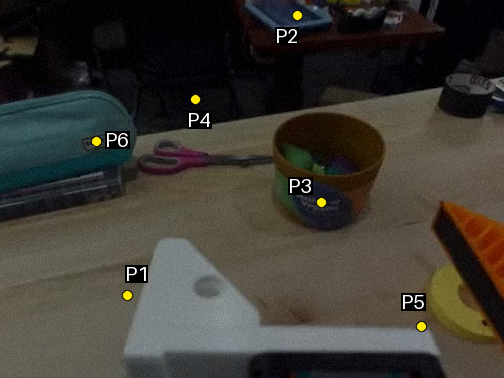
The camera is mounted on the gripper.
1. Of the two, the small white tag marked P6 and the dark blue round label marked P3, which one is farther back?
the small white tag
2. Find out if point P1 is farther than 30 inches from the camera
no
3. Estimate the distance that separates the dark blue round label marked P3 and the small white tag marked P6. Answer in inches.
13.0 inches
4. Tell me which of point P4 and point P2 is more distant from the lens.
point P4
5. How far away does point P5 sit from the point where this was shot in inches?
15.4 inches
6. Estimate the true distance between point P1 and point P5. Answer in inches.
12.6 inches
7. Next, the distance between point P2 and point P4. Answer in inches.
56.7 inches
